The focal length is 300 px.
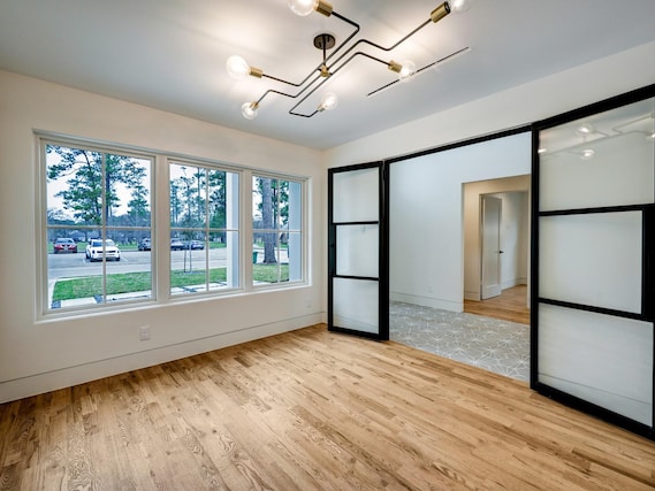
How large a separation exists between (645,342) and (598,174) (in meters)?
1.22

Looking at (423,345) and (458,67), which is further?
(423,345)

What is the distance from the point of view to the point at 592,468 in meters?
1.69

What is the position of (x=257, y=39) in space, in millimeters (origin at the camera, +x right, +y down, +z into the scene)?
(-469, -1377, 2016)

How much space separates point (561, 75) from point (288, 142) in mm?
3015

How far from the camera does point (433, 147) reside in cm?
330

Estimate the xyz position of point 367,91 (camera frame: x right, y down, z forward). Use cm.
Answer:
(37, -141, 274)

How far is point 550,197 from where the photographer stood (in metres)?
2.49

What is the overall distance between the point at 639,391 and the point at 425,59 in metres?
2.77

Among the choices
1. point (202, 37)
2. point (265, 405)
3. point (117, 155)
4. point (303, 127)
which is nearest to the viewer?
point (202, 37)

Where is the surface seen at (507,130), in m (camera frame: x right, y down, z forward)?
(1.65, -1.06, 2.74)

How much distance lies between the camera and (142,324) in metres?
3.07

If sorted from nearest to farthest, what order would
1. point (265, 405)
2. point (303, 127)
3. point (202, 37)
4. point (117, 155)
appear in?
1. point (202, 37)
2. point (265, 405)
3. point (117, 155)
4. point (303, 127)

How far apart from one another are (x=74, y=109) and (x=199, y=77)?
1210mm

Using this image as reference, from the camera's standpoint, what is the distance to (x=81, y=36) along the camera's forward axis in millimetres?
2001

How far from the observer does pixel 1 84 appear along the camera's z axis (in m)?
2.40

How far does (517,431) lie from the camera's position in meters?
2.02

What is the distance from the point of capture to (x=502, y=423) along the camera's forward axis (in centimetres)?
211

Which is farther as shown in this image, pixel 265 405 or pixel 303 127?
pixel 303 127

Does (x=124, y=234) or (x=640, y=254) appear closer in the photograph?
(x=640, y=254)

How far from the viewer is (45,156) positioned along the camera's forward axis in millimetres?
2710

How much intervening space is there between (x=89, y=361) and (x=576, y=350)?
4.17 m

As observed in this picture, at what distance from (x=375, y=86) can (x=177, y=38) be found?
156cm
